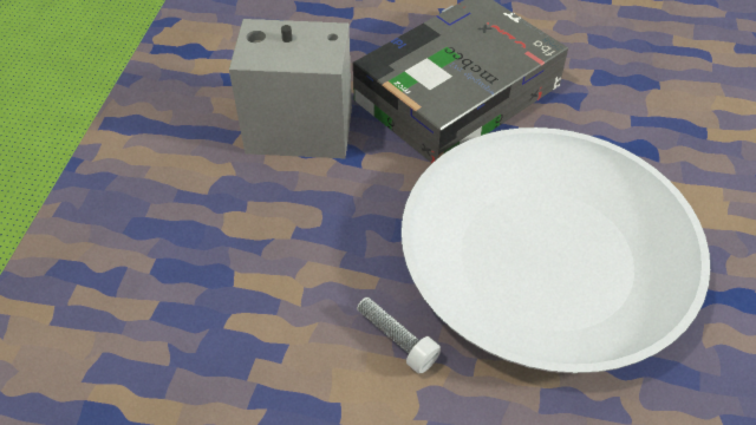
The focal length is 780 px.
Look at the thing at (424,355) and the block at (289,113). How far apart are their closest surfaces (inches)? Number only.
4.7

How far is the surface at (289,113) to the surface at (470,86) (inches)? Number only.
4.8

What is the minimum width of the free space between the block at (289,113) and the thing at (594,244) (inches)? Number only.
2.4

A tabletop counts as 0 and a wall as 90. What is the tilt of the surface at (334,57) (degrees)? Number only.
0

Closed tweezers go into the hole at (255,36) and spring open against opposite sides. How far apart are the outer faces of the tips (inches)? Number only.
0.5

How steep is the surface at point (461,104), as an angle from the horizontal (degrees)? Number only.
0

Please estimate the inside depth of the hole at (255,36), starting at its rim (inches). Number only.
0.3

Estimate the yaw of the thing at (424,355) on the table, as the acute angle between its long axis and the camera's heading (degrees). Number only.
45

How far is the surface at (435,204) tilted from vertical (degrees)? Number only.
57

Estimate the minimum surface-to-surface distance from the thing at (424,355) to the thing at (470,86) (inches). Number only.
4.7

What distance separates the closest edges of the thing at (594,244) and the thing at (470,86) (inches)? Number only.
0.4

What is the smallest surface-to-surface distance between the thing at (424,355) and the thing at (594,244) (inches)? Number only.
0.4

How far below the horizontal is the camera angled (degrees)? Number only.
51

